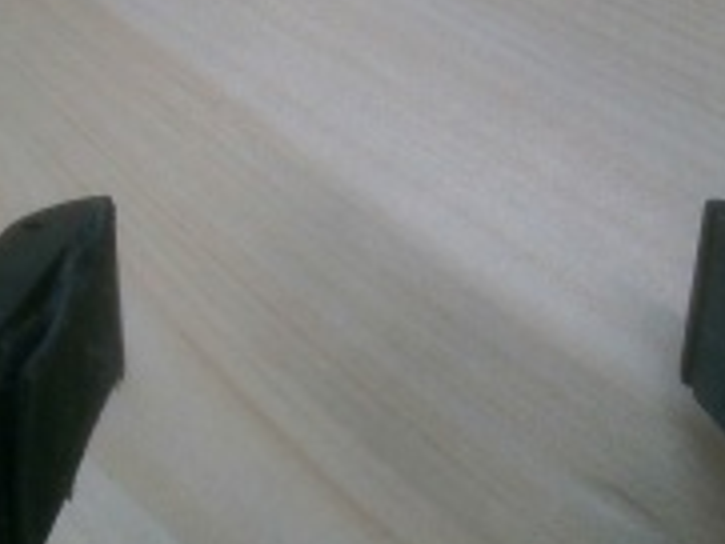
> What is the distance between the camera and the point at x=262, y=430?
Approximately 13.2 centimeters.
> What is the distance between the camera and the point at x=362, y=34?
Approximately 15.1 centimeters.
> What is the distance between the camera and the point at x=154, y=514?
Approximately 13.3 centimeters.
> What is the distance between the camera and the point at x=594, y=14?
Approximately 14.1 centimeters.
